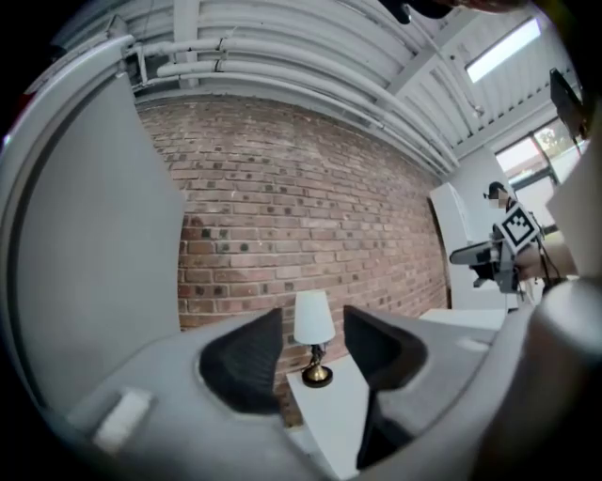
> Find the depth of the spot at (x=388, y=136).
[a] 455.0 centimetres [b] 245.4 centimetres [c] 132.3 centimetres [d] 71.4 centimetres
c
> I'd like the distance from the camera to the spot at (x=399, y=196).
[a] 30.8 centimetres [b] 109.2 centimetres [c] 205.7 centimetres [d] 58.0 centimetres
b
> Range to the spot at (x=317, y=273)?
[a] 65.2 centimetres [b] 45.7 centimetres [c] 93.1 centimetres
a
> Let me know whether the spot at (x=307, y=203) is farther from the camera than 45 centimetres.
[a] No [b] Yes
b
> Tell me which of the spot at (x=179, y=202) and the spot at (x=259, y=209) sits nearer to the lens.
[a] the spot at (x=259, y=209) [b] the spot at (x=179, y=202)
b
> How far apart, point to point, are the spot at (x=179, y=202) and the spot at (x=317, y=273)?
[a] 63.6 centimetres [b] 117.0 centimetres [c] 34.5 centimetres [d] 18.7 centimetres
a
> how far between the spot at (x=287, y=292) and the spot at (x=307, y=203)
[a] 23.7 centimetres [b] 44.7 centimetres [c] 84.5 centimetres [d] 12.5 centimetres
b
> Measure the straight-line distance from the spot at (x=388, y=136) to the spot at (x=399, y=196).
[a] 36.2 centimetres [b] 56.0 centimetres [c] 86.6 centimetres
c
